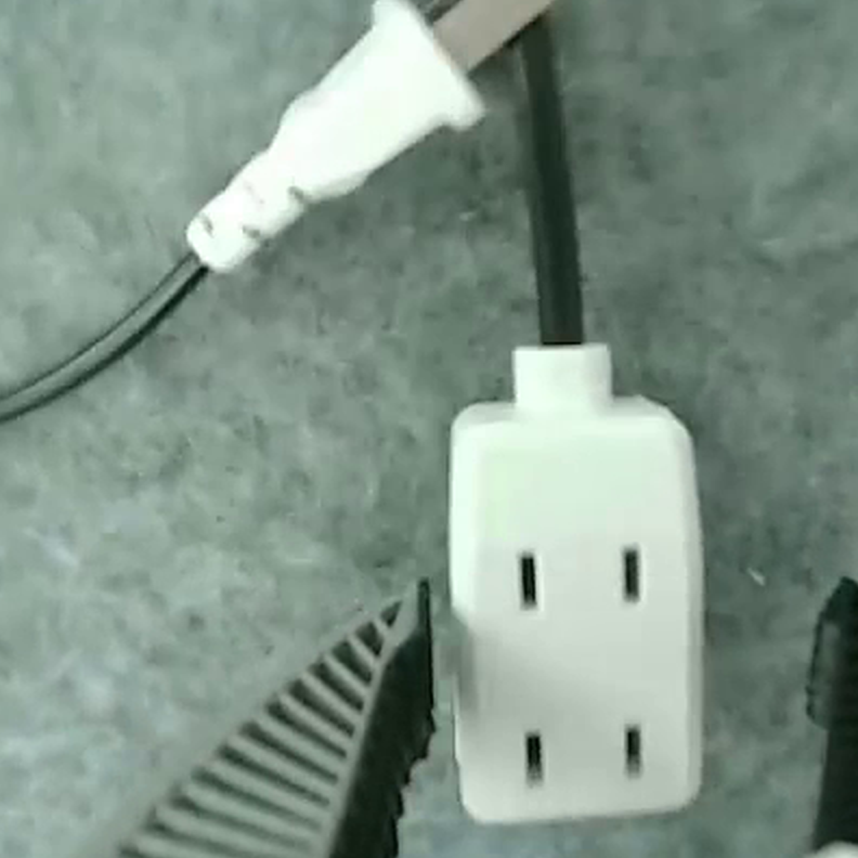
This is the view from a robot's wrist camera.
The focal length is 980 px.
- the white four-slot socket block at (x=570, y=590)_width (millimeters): 31
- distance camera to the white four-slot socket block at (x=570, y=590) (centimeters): 12.0
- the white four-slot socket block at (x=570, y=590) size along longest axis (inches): 2.4
